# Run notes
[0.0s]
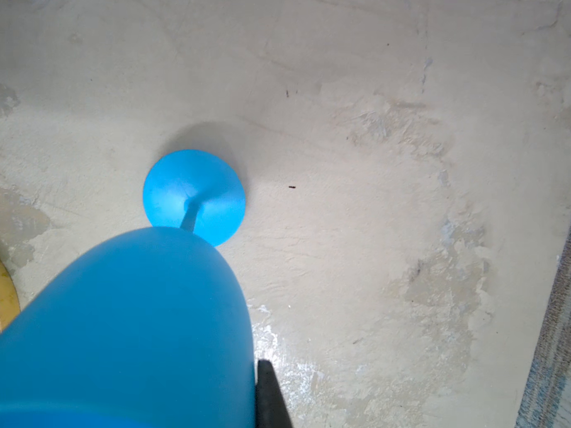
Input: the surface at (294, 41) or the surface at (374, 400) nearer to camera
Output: The surface at (294, 41)
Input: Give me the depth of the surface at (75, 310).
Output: 0.059 metres
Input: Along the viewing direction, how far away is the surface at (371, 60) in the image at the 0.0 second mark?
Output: 0.230 metres
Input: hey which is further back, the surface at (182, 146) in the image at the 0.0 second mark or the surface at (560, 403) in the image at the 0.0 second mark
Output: The surface at (560, 403) in the image at the 0.0 second mark
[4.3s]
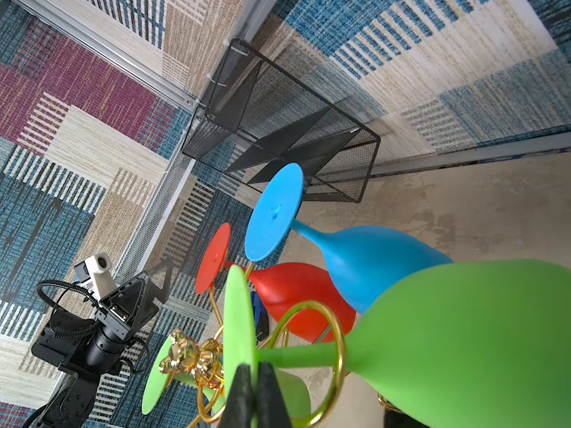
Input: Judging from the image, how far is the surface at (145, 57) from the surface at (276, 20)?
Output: 0.412 metres
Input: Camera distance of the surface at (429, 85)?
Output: 0.429 metres
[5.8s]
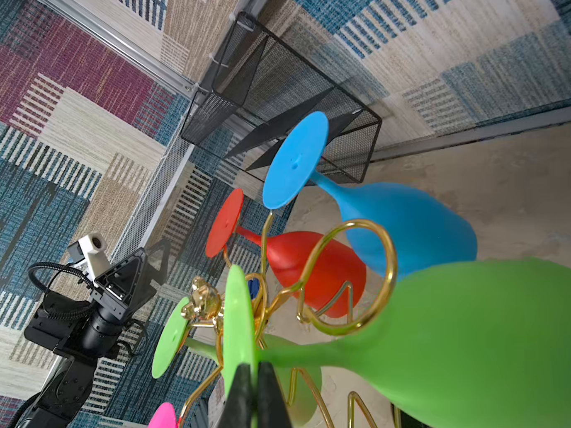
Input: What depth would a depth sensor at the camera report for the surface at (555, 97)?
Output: 0.413 metres
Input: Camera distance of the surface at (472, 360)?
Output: 0.119 metres
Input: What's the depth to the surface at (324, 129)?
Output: 0.191 metres
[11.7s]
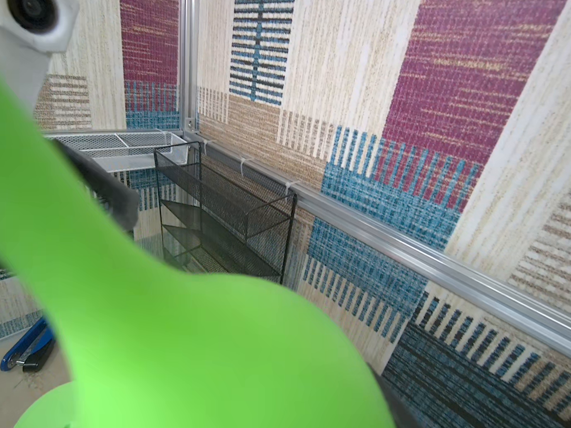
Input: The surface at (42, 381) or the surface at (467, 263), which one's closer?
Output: The surface at (467, 263)
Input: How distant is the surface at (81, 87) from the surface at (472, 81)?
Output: 0.670 metres
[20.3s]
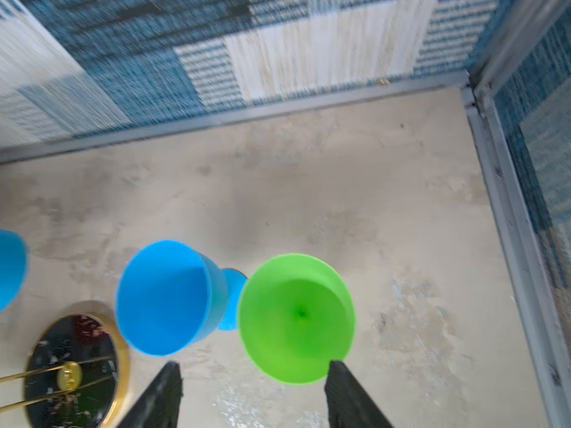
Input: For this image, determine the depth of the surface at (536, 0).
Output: 0.346 metres
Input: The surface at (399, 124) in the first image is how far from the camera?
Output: 0.242 metres
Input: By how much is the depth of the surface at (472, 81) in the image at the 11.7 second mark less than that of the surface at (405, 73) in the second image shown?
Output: 0.070 metres
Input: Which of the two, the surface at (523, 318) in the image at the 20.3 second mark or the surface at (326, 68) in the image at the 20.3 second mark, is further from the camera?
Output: The surface at (326, 68) in the image at the 20.3 second mark
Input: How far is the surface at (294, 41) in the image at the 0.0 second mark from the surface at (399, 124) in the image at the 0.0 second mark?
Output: 0.104 metres
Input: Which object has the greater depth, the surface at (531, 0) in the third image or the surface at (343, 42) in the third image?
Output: The surface at (343, 42) in the third image
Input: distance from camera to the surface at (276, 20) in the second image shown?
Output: 0.420 metres
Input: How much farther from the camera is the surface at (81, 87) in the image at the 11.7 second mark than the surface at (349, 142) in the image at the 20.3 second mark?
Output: 0.122 metres
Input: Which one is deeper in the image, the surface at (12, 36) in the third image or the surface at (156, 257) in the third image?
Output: The surface at (12, 36) in the third image
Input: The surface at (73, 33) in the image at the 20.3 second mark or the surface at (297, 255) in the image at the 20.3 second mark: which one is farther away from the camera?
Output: The surface at (73, 33) in the image at the 20.3 second mark
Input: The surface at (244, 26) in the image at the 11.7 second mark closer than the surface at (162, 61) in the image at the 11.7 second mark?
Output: Yes
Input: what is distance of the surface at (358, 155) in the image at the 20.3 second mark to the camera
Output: 0.409 metres
